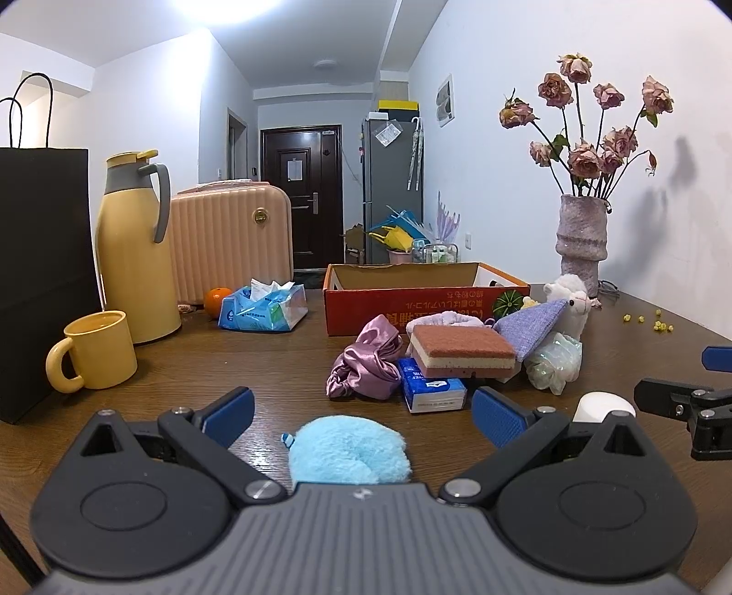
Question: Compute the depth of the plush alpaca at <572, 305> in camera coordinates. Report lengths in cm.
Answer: About 34.3 cm.

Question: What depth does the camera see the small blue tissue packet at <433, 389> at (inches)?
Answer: About 12.2 in.

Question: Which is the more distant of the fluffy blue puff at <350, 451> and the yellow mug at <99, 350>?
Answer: The yellow mug.

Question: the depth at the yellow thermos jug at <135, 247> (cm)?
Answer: About 43.4 cm.

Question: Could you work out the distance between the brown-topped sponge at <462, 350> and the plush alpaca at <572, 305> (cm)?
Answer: About 15.4 cm.

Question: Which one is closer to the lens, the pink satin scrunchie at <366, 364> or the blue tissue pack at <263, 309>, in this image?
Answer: The pink satin scrunchie.

